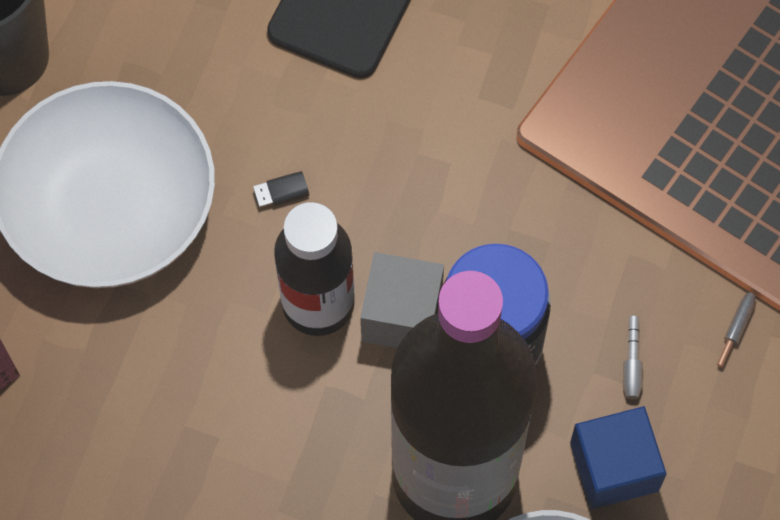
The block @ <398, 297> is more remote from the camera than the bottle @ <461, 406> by 0.20 m.
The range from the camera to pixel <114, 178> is 1.33 m.
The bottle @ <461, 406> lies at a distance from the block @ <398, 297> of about 0.21 m.
